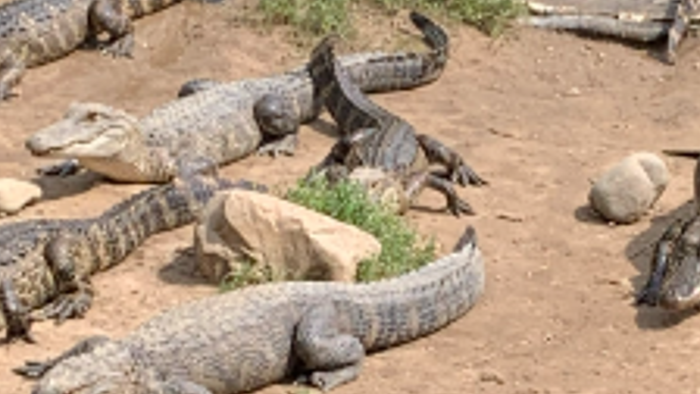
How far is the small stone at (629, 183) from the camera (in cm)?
663.3
